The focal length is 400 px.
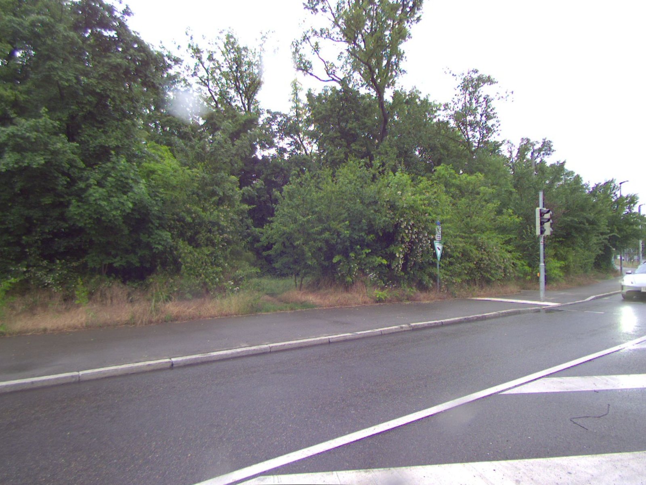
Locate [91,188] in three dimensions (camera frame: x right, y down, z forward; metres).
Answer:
(-5.59, -1.27, 9.40)

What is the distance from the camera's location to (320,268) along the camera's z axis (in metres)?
15.3

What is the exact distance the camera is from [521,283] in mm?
20536

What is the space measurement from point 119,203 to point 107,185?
543 millimetres

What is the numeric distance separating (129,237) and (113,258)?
2.31 ft

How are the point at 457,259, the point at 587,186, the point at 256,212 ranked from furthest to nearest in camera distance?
1. the point at 256,212
2. the point at 587,186
3. the point at 457,259

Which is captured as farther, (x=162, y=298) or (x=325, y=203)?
(x=325, y=203)

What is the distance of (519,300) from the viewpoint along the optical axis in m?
13.1

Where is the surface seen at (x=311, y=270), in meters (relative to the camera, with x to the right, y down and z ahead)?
(-0.40, 0.95, 13.71)

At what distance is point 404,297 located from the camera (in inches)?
550

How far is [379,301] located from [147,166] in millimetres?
8378

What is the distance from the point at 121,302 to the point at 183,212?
3.02 metres

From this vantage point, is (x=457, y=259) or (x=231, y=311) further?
(x=457, y=259)

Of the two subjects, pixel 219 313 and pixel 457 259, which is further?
pixel 457 259

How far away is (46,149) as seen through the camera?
28.9ft

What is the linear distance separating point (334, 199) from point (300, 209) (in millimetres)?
1292

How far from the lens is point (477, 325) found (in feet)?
29.4

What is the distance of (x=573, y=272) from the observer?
946 inches

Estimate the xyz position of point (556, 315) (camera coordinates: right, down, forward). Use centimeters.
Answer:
(598, 179, 1045)

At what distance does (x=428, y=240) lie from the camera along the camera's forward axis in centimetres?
1572

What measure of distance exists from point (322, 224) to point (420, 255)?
13.5ft

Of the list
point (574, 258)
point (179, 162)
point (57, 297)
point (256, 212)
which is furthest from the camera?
point (256, 212)

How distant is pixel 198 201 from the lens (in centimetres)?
1232
